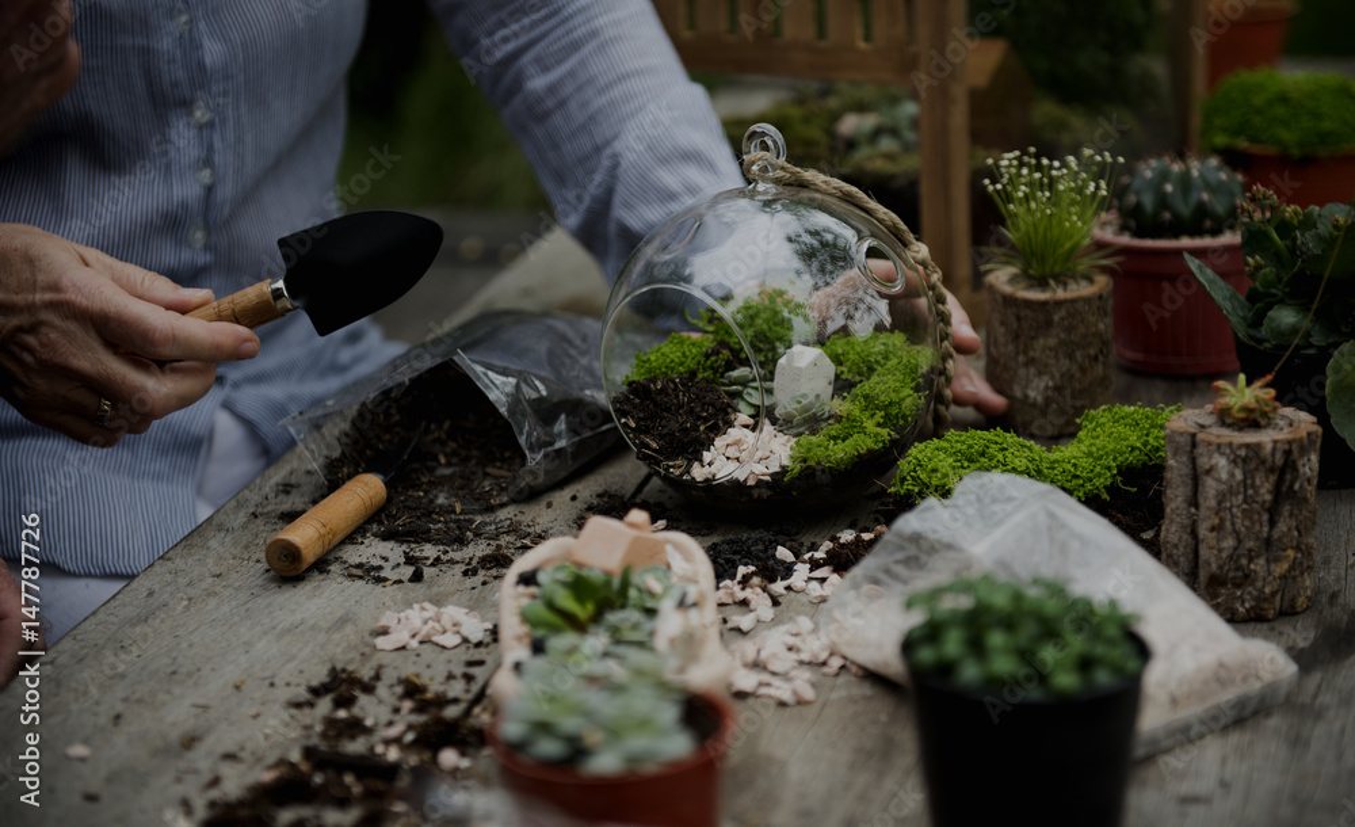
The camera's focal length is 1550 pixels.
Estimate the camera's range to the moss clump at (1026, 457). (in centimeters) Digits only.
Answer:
77.9
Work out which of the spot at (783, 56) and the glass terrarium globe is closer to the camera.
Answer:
glass terrarium globe
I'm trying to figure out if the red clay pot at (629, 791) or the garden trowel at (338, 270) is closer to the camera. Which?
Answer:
red clay pot
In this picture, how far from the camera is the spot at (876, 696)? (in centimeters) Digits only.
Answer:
66.1
